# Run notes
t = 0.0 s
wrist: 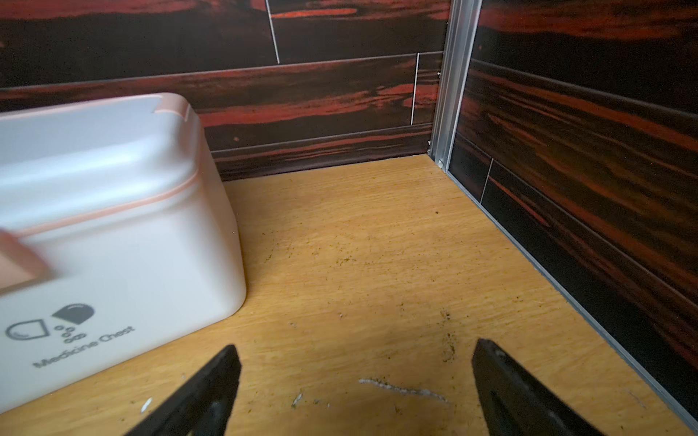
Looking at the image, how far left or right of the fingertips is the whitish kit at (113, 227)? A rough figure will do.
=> Left: 0.14 m.
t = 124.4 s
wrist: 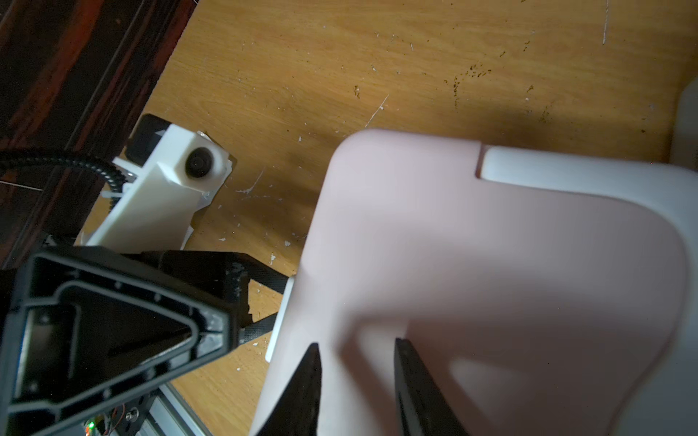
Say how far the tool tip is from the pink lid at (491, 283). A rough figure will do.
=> Approximately 0.06 m.
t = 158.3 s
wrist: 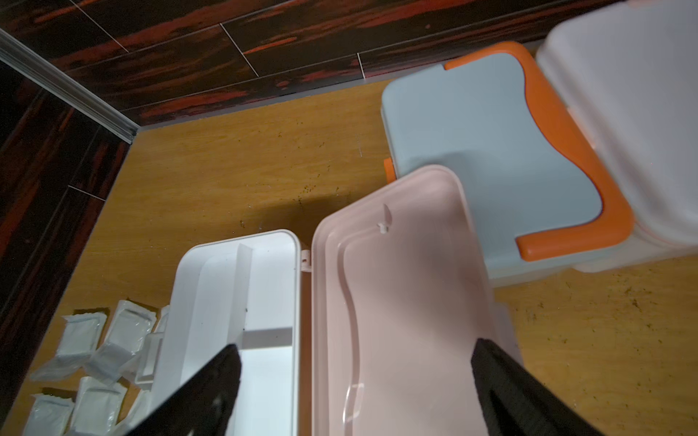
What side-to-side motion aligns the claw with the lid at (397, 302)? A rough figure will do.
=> Right: 0.03 m.
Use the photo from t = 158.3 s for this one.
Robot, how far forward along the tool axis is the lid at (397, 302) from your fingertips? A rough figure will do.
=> Approximately 0.08 m.
